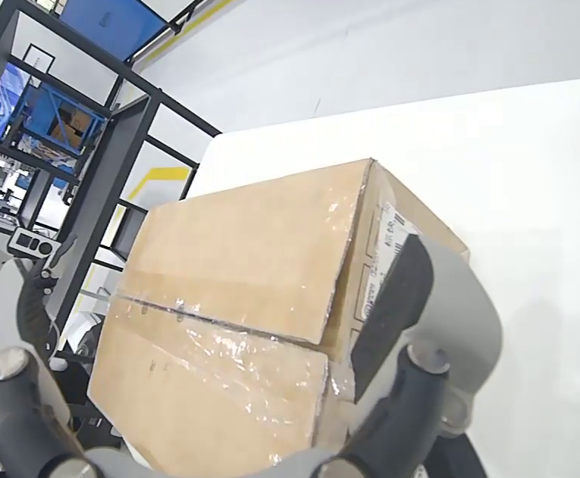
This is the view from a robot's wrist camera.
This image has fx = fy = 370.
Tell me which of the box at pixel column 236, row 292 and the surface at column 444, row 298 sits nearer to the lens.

That would be the surface at column 444, row 298.

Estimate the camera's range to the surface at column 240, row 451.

The surface at column 240, row 451 sits about 8.9 in away.

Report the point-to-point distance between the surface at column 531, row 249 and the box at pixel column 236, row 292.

Straight line: 9.1 in.

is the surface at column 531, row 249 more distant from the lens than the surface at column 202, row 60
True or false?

False.

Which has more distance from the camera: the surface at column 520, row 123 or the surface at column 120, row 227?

The surface at column 120, row 227 is further away.

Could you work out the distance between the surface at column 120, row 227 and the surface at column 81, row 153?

Roughly 60.0 in in a straight line.

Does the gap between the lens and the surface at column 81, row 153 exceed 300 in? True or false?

False.

